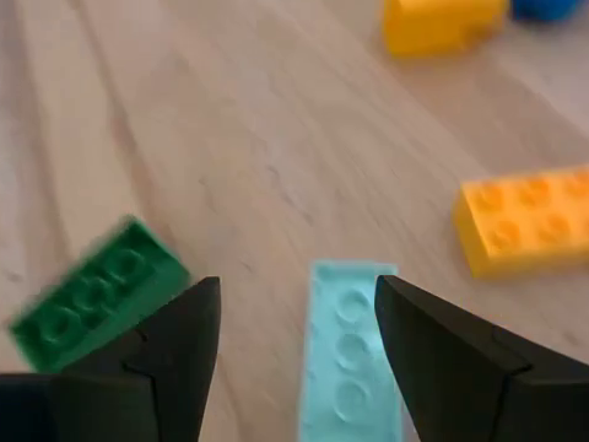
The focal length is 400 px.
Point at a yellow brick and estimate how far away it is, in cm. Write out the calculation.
Location: (557, 215)
Edges: (547, 172), (561, 264)
Apparent size = √((561 - 547)² + (264 - 172)²) = 93 px
True size ≈ 3.5 cm
Distance = focal length · true size / apparent size = 400 · 3.5 / 93 = 15.1 cm
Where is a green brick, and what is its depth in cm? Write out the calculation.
Location: (97, 306)
Edges: (29, 363), (165, 247)
Apparent size = √((165 - 29)² + (363 - 247)²) = 179 px
True size ≈ 6.4 cm
Distance = focal length · true size / apparent size = 400 · 6.4 / 179 = 14.3 cm
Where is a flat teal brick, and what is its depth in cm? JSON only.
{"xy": [347, 350], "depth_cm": 13.8}
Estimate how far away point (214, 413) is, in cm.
14.5
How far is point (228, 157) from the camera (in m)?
0.201
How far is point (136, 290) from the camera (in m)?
0.152
